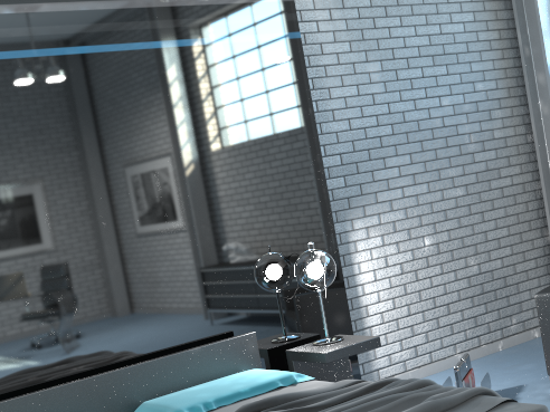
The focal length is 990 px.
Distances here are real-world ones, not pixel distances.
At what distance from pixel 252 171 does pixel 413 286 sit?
153cm

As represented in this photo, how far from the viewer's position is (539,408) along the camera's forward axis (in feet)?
12.4

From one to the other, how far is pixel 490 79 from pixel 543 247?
1332 mm

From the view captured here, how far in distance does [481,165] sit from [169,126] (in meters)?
2.56

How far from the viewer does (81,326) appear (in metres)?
5.25

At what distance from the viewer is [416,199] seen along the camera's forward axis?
6.75 metres

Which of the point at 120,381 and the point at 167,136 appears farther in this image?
the point at 167,136

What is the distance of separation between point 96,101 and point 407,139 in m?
2.29

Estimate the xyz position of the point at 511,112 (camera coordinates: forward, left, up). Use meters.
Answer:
(7.31, -1.76, 0.70)

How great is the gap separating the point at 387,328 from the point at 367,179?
1.00 m

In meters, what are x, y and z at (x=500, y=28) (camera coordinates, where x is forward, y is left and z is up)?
(7.31, -1.67, 1.32)

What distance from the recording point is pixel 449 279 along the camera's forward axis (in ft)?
22.5

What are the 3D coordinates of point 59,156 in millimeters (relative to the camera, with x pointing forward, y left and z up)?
(5264, 1114, 253)

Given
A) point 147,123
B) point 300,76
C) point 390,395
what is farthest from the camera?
point 300,76

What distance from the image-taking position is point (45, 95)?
17.2 ft

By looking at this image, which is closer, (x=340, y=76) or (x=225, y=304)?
(x=225, y=304)

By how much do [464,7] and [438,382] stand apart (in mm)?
2702

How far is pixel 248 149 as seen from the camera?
5.88 m

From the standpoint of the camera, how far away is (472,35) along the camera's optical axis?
282 inches

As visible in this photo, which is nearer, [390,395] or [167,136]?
[390,395]

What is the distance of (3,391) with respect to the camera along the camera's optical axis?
501cm

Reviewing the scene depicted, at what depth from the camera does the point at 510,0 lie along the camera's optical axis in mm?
7393

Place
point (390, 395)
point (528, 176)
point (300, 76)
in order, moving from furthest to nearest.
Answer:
point (528, 176) → point (300, 76) → point (390, 395)
